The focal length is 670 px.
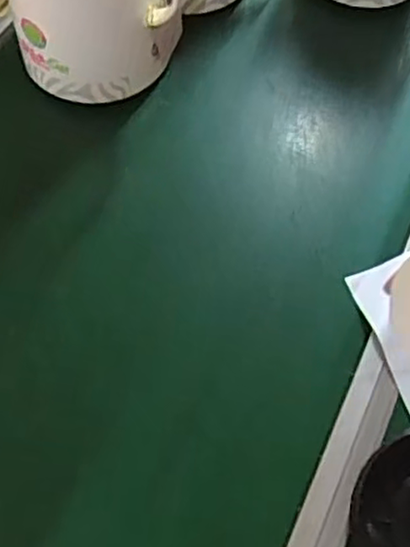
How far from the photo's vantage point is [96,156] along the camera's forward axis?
0.70 m

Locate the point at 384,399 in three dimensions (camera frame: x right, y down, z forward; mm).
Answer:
(156, 108, 589)

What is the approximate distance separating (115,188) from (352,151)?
0.847 feet

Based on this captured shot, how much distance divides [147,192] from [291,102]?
7.75 inches

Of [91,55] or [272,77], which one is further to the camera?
[272,77]

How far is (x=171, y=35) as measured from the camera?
68.5cm

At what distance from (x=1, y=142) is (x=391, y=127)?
418 mm

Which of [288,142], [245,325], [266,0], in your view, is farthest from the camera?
[266,0]

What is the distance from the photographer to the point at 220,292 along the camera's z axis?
65.8 centimetres

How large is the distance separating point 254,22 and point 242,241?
0.30 m

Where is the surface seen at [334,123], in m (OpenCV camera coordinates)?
(0.144, -0.166, 0.725)

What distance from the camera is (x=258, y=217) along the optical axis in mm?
685

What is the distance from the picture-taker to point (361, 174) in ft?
2.31

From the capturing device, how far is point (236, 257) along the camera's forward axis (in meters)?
0.67

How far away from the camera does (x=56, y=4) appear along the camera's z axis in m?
0.63

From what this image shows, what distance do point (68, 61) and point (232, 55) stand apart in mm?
201

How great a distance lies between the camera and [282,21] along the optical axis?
31.09 inches

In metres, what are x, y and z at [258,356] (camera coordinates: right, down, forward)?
(0.052, 0.077, 0.647)

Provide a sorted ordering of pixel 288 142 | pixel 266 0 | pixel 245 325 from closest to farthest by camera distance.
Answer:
pixel 245 325 → pixel 288 142 → pixel 266 0

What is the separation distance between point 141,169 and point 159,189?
0.03 m

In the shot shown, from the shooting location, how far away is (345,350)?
63.3 centimetres

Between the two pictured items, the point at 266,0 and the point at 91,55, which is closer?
the point at 91,55
